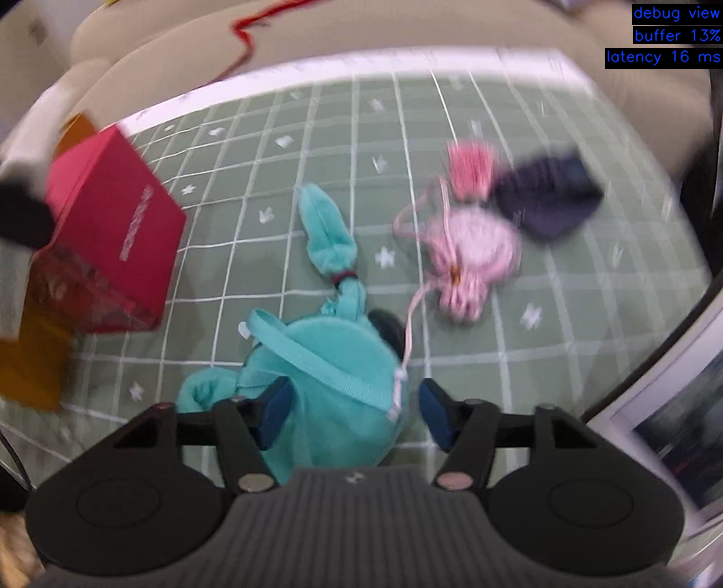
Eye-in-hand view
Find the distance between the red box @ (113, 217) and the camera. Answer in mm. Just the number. 183
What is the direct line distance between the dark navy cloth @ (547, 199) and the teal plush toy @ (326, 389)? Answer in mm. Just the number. 215
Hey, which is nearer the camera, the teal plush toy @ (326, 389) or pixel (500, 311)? teal plush toy @ (326, 389)
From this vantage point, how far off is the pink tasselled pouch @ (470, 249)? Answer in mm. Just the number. 200
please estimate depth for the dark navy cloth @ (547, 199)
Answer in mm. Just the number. 223
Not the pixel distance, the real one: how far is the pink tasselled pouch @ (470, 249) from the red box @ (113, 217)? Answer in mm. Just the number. 239
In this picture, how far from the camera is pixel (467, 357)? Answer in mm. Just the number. 197
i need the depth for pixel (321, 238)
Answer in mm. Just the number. 212
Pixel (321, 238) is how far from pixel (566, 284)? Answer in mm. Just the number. 173
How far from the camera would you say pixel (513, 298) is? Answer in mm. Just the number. 208
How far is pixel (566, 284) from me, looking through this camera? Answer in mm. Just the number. 206
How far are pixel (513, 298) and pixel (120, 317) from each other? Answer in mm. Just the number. 293
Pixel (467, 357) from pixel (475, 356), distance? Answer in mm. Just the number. 5
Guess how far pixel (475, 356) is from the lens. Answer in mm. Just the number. 197
